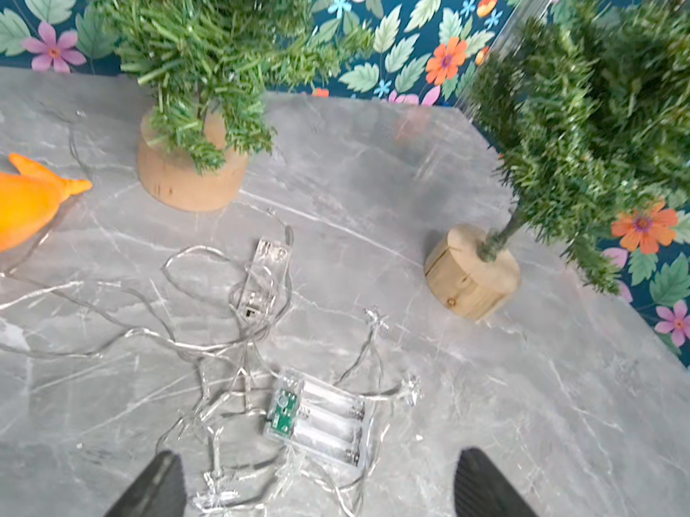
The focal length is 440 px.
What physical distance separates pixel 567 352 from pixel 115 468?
48.4cm

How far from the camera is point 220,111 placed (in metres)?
0.328

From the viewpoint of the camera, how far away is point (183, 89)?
0.985 feet

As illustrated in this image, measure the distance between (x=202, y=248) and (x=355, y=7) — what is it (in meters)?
0.418

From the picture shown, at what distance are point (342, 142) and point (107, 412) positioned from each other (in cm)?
44.2

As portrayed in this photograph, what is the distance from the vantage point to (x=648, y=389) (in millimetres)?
557

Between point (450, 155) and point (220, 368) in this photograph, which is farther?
point (450, 155)

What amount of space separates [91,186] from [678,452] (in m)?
0.662

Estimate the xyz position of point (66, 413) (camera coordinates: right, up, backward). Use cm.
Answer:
(-18.3, -9.4, -28.5)

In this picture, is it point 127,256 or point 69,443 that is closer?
point 69,443

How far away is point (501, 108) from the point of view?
0.381 metres

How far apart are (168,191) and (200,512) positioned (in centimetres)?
37.9

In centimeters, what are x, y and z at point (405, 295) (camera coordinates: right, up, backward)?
(6.4, -3.7, -48.3)

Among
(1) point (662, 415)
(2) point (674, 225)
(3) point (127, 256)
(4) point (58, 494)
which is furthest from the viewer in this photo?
(2) point (674, 225)

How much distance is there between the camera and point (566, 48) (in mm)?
307

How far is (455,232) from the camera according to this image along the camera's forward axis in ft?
1.649

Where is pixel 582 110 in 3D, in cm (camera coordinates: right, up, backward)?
(16.9, 10.0, -31.0)

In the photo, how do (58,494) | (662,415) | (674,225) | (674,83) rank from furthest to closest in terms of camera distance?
(674,225) → (662,415) → (674,83) → (58,494)

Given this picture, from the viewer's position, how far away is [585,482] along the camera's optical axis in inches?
16.96

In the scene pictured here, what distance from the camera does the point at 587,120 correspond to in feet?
1.089

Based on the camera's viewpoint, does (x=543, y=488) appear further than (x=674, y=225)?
No

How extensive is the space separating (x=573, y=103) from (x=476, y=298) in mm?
225

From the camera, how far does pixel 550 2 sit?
0.723 metres
